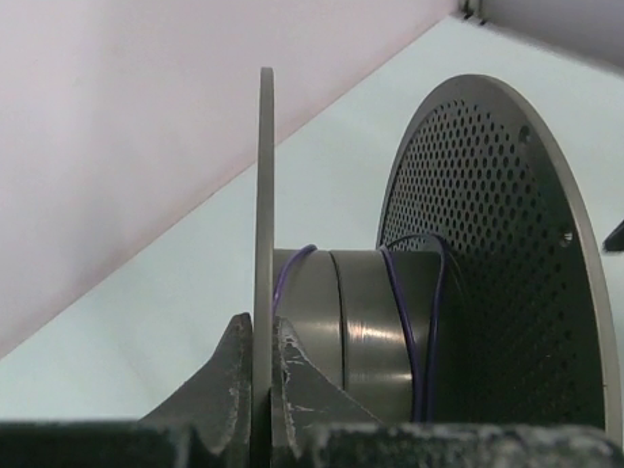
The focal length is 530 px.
**Question:** How far is the spot at (225, 34) from me, looking through this camera, in cm? Return JSON.
**Answer:** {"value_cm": 60.2}

**Question:** Could you estimate how far the spot at (475, 10) is from the camera, in cm? Return JSON.
**Answer:** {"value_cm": 87.6}

**Question:** Which of the spot at (242, 78) and the spot at (31, 57) is the camera farther from? Return JSON.
**Answer:** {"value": "spot at (242, 78)"}

**Question:** Is it more than 30 cm from the camera to the spot at (12, 134)? Return JSON.
**Answer:** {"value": true}

**Question:** How far back from the lens is the spot at (543, 57), in cm? Return JSON.
**Answer:** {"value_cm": 75.3}

**Question:** From this vantage point, how far off is the spot at (537, 208), in cm? Return JSON.
**Answer:** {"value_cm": 13.1}

